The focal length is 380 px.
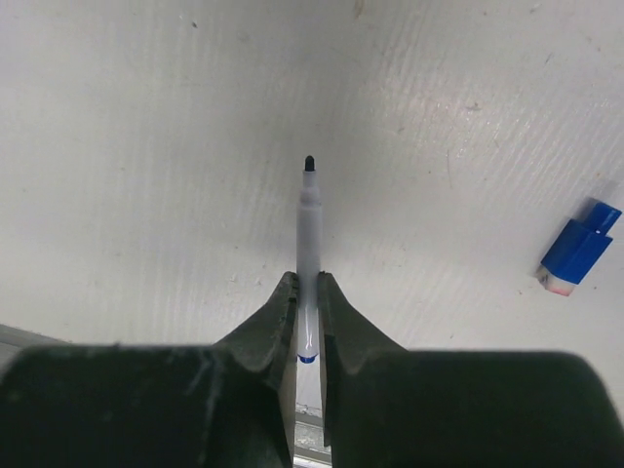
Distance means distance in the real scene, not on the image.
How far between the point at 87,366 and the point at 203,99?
13.0 cm

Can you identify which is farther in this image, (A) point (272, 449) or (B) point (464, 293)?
(B) point (464, 293)

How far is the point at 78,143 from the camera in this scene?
0.15 metres

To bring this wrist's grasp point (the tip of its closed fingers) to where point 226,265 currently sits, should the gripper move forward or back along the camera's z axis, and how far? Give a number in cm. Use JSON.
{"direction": "forward", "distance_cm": 2.6}

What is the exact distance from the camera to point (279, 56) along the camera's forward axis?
0.14m

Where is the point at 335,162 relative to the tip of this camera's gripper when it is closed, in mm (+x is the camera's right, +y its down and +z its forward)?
(10, -47, 2)

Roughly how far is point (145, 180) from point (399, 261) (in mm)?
115

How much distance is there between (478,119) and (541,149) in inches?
1.11

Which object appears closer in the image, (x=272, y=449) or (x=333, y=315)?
(x=272, y=449)

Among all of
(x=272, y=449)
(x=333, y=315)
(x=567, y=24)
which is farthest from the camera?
(x=567, y=24)

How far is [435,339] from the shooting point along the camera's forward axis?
0.19 metres

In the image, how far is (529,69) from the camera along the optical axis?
0.13 metres

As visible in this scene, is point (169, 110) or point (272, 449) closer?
point (272, 449)

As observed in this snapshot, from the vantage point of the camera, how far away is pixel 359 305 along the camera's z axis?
18.0 centimetres

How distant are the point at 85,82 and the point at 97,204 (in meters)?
0.05

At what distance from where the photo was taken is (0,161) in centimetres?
15.9

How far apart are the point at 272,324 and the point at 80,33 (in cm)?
12.9

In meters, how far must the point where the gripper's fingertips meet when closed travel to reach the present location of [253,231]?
0.04

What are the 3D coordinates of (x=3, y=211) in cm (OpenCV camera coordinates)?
(-14.0, -1.2, 17.0)

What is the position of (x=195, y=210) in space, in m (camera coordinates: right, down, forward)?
(-0.051, -0.011, 0.164)

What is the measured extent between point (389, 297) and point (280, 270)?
0.05 m

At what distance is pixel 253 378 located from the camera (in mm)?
43

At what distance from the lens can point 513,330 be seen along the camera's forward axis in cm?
18.1

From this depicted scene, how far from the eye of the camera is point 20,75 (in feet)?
0.47

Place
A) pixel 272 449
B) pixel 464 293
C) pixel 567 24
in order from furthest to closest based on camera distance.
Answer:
1. pixel 464 293
2. pixel 567 24
3. pixel 272 449

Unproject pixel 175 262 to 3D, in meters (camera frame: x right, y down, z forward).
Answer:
(-0.064, 0.012, 0.176)

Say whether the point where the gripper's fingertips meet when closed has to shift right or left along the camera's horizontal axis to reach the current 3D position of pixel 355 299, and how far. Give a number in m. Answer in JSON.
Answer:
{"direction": "right", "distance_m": 0.021}
